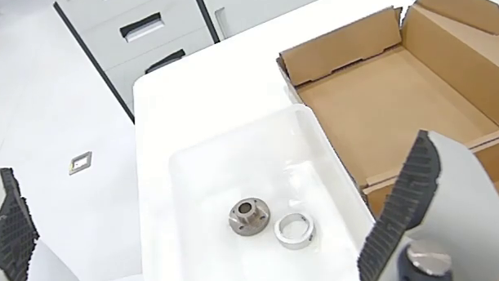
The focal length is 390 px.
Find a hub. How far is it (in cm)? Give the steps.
Pixel: (247, 216)
Endpoints: (229, 222), (269, 211)
Size in pixels = sqrt((269 - 229)**2 + (222 - 211)**2) = 41 px
Actual size ~ 5.5 cm
Distance = focal length * actual size / size in pixels = 390 * 5.5 / 41 = 52.3 cm
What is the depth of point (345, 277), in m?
0.428
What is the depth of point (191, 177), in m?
0.557
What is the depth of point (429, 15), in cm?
60.5
